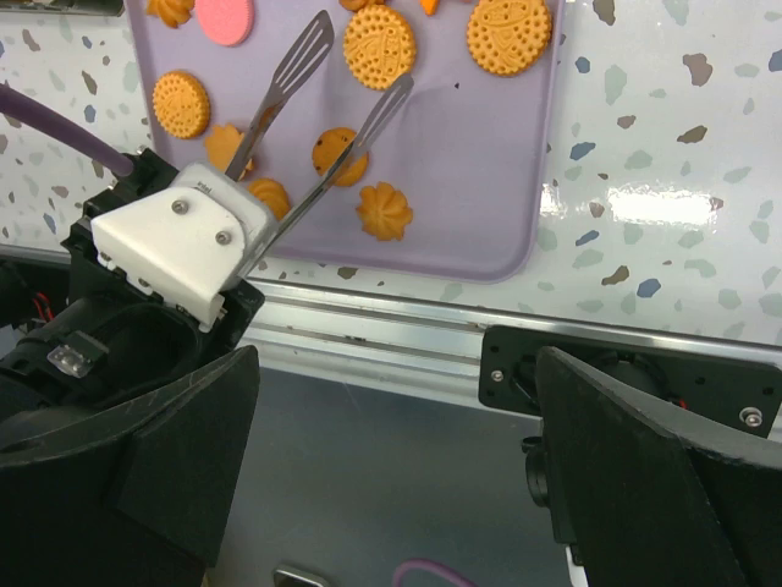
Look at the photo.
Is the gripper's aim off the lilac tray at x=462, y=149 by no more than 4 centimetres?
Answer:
no
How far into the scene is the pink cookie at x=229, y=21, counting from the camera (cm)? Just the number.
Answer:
33.1
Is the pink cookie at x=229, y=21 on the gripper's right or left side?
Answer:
left
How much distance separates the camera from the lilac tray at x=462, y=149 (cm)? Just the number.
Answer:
32.3
